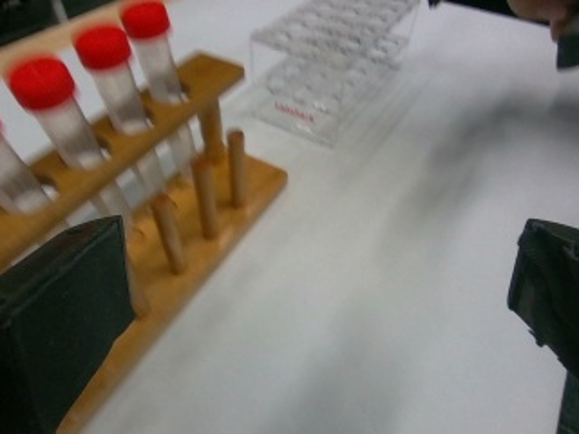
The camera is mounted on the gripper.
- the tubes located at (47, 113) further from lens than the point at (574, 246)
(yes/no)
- Yes.
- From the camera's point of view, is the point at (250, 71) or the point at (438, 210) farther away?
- The point at (250, 71).
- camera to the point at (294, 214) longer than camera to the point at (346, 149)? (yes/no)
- No.
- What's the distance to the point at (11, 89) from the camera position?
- 135mm.
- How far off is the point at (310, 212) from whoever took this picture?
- 275mm.
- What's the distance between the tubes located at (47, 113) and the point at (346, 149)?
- 226mm.
